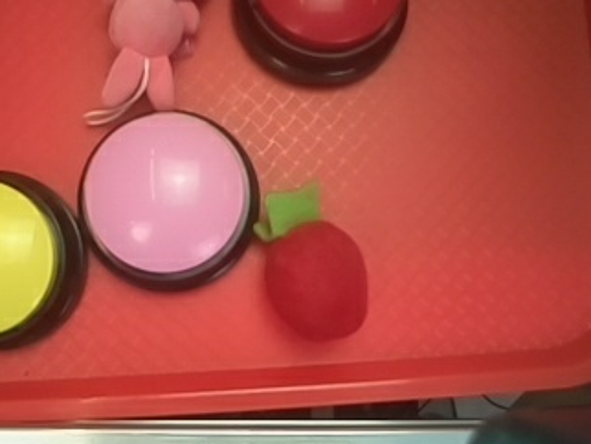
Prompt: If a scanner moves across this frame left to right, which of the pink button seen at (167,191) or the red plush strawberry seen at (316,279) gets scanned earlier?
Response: the pink button

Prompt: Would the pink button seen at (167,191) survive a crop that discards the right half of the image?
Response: yes

